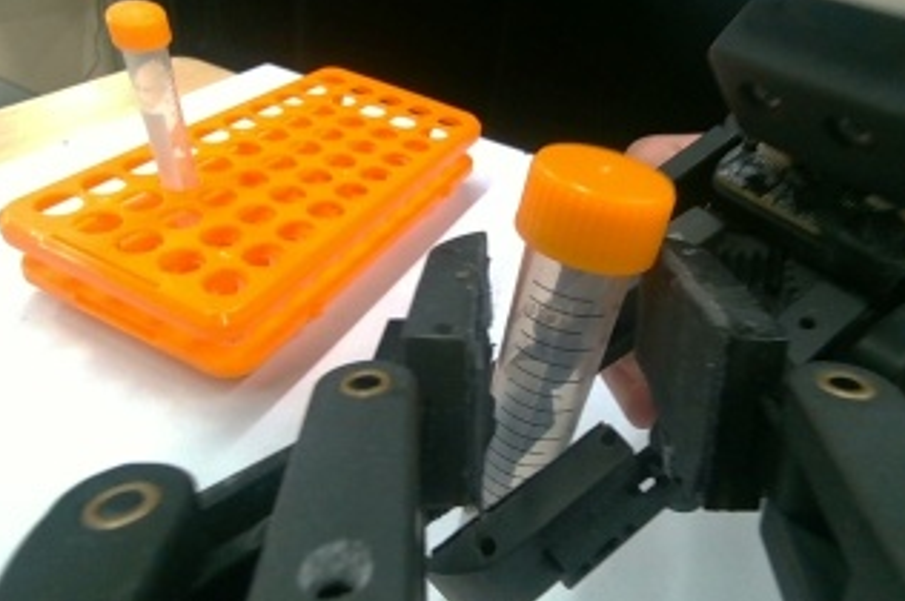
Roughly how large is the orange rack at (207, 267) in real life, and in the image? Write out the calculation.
Actual size: about 23.2 cm
Edge pixels: (78, 308), (476, 138)
Size in the image = sqrt((476 - 78)^2 + (308 - 138)^2) = 433 px
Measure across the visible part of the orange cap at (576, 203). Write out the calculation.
Actual size: about 2.2 cm
Edge pixels: (524, 186), (663, 232)
Size in the image = sqrt((663 - 524)^2 + (232 - 186)^2) = 146 px
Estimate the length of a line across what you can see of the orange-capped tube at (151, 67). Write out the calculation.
Actual size: about 8.3 cm
Edge pixels: (130, 1), (191, 186)
Size in the image = sqrt((191 - 130)^2 + (186 - 1)^2) = 195 px
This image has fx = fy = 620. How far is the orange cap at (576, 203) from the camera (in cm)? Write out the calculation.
Distance = focal length * actual size / size in the image = 620 * 2.2 / 146 = 9.3 cm
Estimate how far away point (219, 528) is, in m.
0.067
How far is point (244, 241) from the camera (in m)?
0.269
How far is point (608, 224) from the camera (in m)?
0.089
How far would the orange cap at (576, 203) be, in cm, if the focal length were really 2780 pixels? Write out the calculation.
Distance = focal length * actual size / size in the image = 2780 * 2.2 / 146 = 41.9 cm
